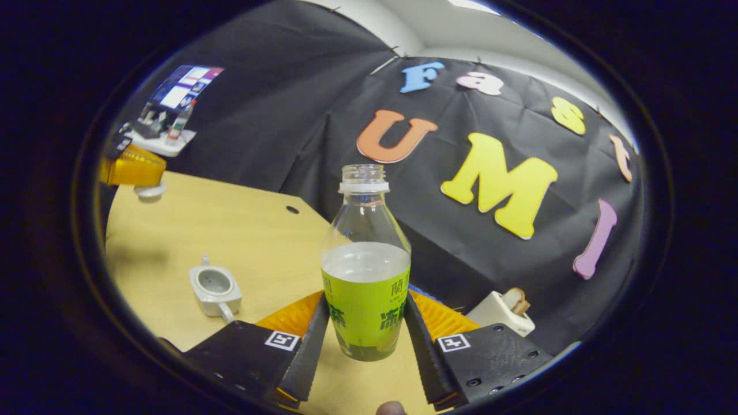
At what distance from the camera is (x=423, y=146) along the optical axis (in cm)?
61.4

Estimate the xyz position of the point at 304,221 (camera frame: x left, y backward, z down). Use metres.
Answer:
(0.237, -0.636, 0.037)

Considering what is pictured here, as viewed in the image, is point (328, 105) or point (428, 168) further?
point (328, 105)

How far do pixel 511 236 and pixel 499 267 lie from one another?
0.104 metres

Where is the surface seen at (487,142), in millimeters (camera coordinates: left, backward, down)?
(-402, -496, -270)

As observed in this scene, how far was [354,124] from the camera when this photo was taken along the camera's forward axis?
80.4cm

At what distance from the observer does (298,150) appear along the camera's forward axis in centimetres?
91.0

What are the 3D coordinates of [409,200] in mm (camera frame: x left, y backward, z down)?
(-127, -584, -43)

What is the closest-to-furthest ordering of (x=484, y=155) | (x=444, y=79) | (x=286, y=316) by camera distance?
(x=286, y=316) → (x=484, y=155) → (x=444, y=79)

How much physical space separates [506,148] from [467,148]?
0.146 meters

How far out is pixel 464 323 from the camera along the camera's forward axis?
0.075 m

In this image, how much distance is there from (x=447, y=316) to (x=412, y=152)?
2.090 ft

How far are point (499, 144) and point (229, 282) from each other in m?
0.773

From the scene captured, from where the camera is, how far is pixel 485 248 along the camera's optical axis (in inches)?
17.23

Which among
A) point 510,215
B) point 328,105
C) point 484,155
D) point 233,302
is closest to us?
point 233,302

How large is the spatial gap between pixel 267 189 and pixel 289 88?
0.646 meters

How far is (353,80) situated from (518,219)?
3.842 feet

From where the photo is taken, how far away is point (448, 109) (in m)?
0.605

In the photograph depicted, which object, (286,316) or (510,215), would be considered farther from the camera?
(510,215)

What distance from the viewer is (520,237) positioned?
38.8 cm

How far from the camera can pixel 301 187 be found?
0.929 metres

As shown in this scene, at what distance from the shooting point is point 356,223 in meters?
0.104
